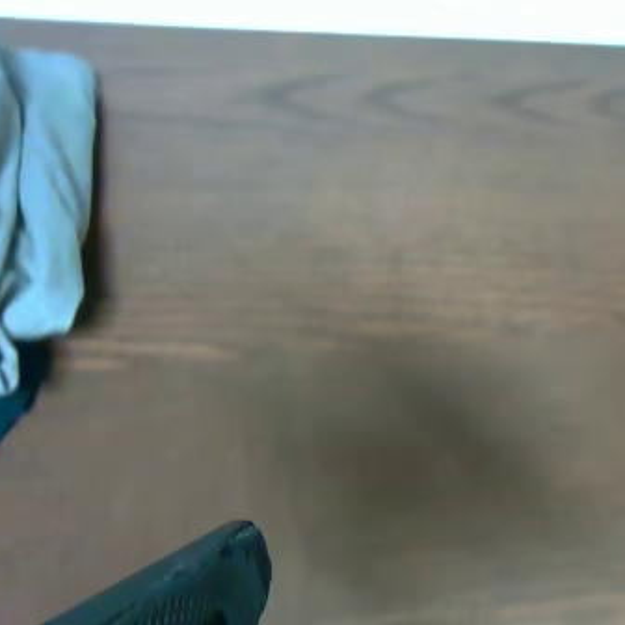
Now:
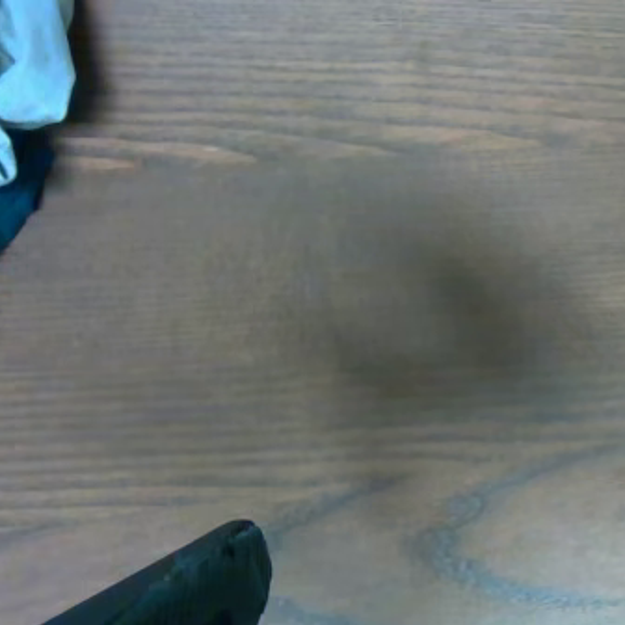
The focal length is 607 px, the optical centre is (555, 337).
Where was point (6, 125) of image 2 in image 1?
[16, 341]
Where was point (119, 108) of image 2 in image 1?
[119, 312]
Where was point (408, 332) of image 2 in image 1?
[375, 518]
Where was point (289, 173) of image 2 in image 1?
[270, 368]
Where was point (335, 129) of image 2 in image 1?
[315, 325]
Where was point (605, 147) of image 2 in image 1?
[559, 335]
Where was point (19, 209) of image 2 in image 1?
[11, 412]
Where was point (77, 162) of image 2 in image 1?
[73, 364]
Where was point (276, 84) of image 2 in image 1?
[263, 286]
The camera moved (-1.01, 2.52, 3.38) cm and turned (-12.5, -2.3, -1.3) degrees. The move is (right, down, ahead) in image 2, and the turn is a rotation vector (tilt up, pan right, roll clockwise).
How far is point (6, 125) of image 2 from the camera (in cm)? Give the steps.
Same point in image 1: (16, 341)
Lens distortion: too large to triangulate
Depth by eye ≈ 27.7 cm
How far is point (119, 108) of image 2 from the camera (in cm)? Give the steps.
Same point in image 1: (119, 312)
Lens distortion: too large to triangulate
Depth by eye ≈ 33.0 cm
